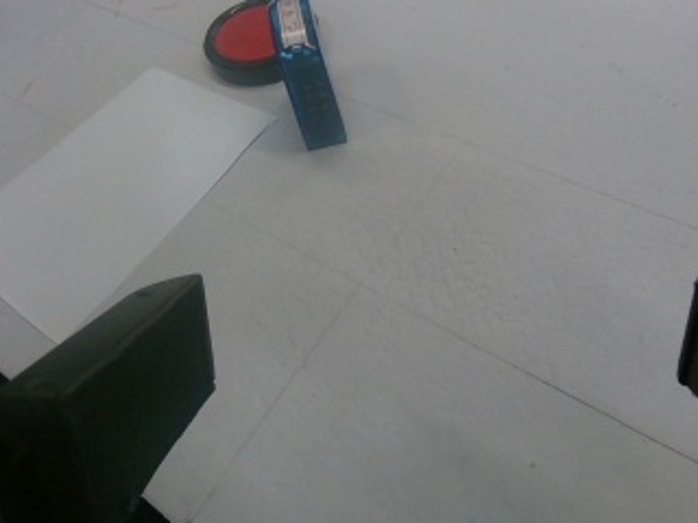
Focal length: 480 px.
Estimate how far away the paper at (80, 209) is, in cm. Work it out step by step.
Physical size: about 14.7 cm
Endpoints: (0, 293), (198, 87)
Size in the image = sqrt((198 - 0)^2 + (293 - 87)^2) = 286 px
Distance = focal length * physical size / size in the image = 480 * 14.7 / 286 = 24.7 cm
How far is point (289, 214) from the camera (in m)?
0.224
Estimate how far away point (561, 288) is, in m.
0.191
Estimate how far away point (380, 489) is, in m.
0.161
